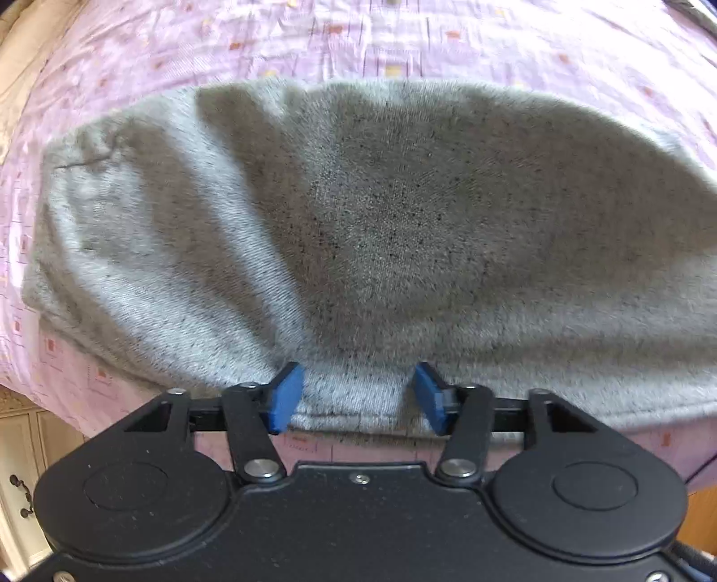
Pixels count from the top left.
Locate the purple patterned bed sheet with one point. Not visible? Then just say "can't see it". [359, 40]
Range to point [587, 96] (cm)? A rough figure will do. 15 cm.
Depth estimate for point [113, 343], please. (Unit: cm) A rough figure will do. 15 cm.
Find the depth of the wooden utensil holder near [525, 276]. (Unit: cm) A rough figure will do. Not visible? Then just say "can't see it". can't see it
